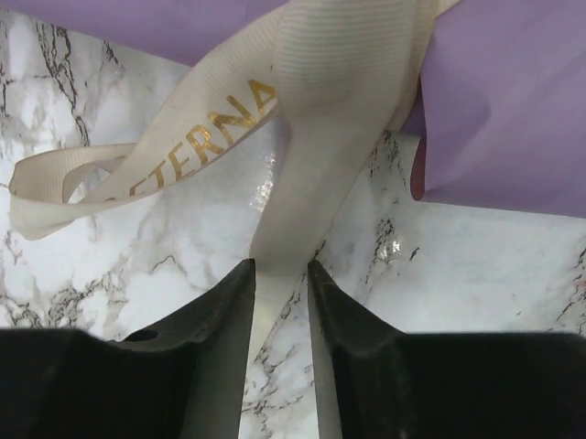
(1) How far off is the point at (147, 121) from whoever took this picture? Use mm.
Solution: Its depth is about 134 mm.
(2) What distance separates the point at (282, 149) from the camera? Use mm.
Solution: The point at (282, 149) sits about 131 mm away.
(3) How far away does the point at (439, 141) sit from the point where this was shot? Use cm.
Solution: 7 cm.
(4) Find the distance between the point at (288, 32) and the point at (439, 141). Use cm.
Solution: roughly 3 cm
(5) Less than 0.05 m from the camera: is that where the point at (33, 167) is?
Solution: no
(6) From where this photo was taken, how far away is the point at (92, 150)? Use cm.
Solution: Approximately 12 cm.
